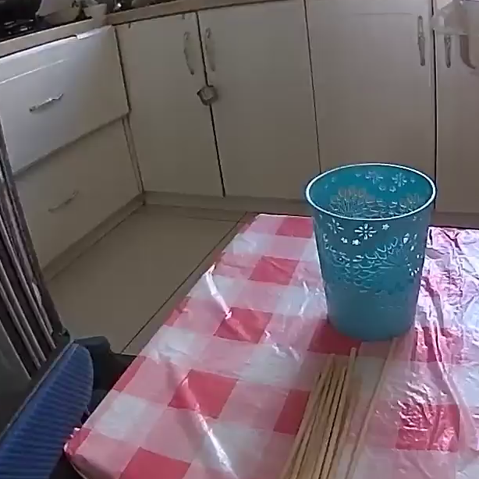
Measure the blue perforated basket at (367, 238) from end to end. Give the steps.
Actual span ~ 19.5 cm
Opposite edges: (370, 164), (370, 340)
Apparent span = 340 - 164 = 176 px
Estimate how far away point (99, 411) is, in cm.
42.5
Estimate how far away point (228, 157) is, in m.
1.656
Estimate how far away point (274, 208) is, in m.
1.697
